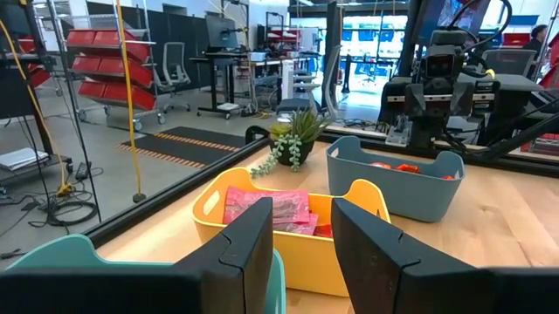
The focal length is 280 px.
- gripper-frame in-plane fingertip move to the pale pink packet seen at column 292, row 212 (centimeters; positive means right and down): (0.2, 13.2)
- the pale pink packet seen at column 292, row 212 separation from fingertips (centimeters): 25.8
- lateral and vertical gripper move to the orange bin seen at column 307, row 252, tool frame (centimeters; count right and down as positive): (1.3, 11.1)
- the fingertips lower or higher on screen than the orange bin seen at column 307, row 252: higher
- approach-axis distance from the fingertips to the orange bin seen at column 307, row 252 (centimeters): 11.6
